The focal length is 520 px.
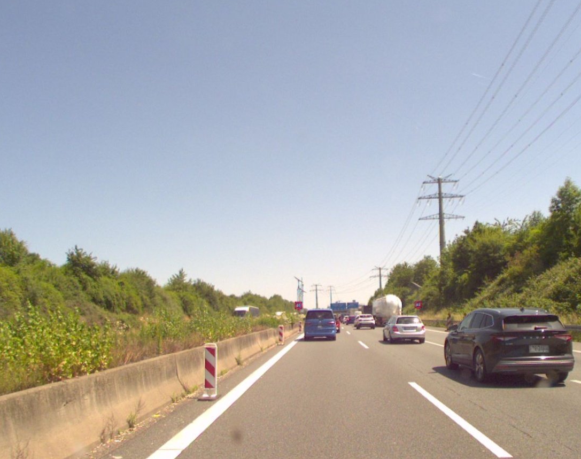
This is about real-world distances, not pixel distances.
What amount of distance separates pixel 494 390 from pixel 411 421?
349 cm

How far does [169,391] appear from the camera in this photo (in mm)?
9040

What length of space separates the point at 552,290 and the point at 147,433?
121 ft

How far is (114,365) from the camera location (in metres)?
7.56

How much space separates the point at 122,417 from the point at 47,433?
1.73m

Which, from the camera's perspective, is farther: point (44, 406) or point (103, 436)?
point (103, 436)

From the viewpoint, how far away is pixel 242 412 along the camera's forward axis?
7.78 meters

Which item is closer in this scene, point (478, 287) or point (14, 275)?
point (14, 275)

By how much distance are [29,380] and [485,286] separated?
61.2 meters

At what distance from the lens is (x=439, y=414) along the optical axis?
7188 mm

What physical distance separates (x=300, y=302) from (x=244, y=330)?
56.4 meters

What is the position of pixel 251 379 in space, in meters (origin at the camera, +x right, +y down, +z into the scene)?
(-0.91, 3.54, 12.01)

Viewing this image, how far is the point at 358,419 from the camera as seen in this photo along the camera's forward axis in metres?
7.01

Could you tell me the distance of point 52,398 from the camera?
5.48 meters

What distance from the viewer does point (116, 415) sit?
22.1 feet

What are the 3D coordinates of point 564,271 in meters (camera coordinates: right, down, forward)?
(20.14, 3.10, 37.08)

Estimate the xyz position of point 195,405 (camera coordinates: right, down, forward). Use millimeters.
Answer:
(-1637, 3013, 8710)

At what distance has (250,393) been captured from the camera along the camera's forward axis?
32.2 feet

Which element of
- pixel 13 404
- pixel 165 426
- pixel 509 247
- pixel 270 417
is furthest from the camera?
pixel 509 247

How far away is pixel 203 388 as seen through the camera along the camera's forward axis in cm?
949

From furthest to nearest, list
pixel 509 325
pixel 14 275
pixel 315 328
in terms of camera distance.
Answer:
pixel 14 275, pixel 315 328, pixel 509 325

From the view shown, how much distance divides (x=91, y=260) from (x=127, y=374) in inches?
2400

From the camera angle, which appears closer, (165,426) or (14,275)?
(165,426)
